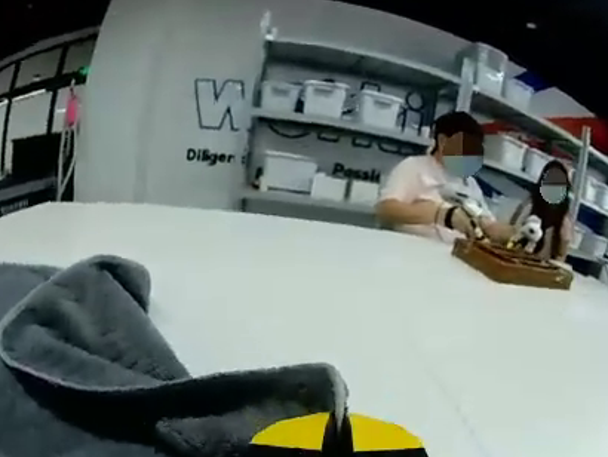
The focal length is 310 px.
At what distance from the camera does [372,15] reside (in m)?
2.419

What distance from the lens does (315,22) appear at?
2425 mm

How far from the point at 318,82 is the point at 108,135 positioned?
1.860 m

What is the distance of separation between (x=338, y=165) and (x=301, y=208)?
20.13 inches

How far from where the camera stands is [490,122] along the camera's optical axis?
2.611 m

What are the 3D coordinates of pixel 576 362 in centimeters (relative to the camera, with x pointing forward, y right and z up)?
(30.6, 41.3, -18.9)

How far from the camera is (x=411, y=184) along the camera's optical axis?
123.0 centimetres

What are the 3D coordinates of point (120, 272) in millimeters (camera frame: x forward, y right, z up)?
(297, -201, -41)

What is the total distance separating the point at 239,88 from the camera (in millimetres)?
2519

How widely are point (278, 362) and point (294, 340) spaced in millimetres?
48

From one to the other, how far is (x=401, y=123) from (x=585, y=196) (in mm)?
2067

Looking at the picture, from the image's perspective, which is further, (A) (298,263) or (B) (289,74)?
(B) (289,74)

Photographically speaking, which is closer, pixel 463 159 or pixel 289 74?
pixel 463 159

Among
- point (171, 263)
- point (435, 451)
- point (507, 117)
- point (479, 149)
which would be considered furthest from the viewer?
point (507, 117)

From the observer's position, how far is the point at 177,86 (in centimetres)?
242.0

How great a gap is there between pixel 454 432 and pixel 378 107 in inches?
83.28

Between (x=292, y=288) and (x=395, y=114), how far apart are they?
1917 mm

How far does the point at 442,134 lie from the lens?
1239 millimetres

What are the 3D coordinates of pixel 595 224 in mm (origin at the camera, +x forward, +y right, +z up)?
(2752, 3745, 221)

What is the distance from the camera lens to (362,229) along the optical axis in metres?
1.074

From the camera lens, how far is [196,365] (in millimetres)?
264

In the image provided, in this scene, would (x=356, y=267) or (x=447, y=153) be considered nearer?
(x=356, y=267)

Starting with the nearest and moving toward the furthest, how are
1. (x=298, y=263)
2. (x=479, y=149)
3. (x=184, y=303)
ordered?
(x=184, y=303) < (x=298, y=263) < (x=479, y=149)
